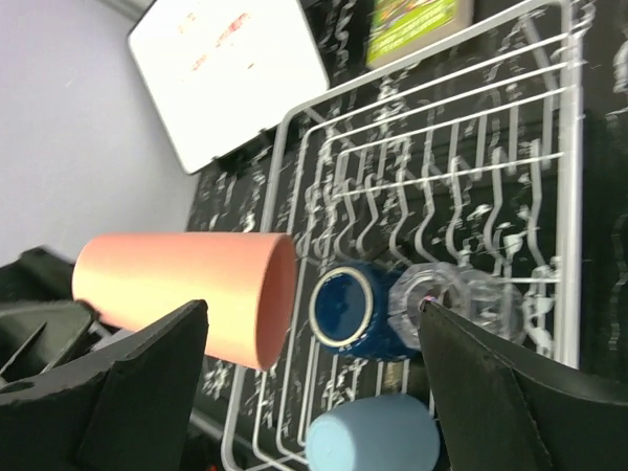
the dark blue cup at (x=349, y=297) is the destination; in depth from the camera, the salmon-pink cup at (x=135, y=277) goes farther
The light blue cup at (x=372, y=444) is the target; the vertical direction the salmon-pink cup at (x=135, y=277) needs to travel in the image is down.
To get to the spot where the light blue cup at (x=372, y=444) is, the rack at (x=405, y=178) should go, by the camera's axes, 65 mm to the left, 230 mm down and 183 mm back.
The horizontal direction the dark blue cup at (x=349, y=297) must move in the image to reach the salmon-pink cup at (x=135, y=277) is left.
